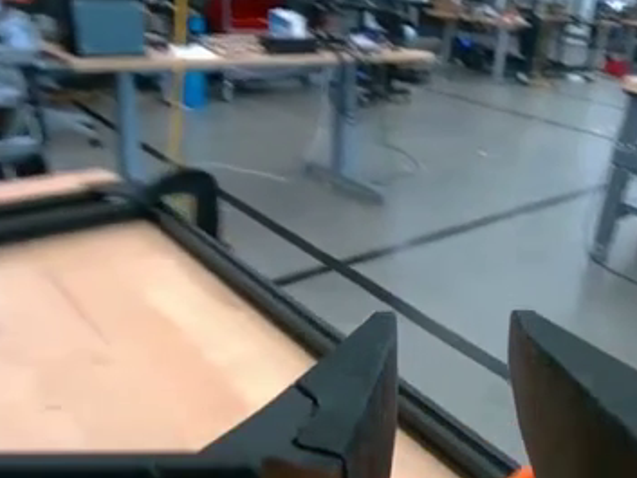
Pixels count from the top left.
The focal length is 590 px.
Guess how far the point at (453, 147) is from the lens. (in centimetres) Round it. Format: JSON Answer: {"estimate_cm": 412}
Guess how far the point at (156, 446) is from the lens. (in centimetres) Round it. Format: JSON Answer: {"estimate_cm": 36}
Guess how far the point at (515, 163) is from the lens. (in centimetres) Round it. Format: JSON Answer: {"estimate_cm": 384}
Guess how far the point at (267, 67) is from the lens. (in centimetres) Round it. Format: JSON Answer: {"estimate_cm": 237}
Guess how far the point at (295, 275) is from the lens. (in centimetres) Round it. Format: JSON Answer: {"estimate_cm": 231}
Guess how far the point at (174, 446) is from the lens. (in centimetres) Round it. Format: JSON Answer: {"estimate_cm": 36}
